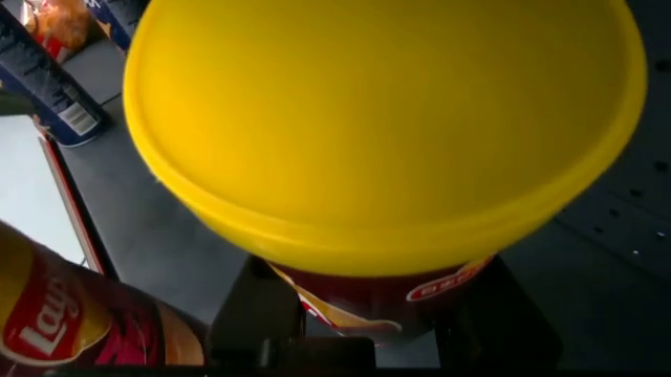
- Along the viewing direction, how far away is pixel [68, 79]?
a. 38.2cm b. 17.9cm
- a. 38.2cm
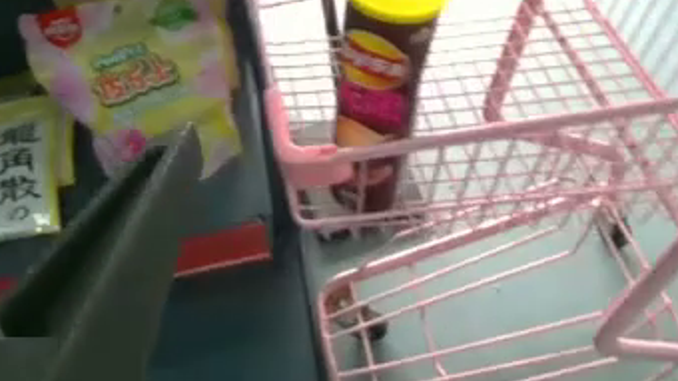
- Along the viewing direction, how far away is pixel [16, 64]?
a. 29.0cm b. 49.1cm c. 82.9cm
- c. 82.9cm
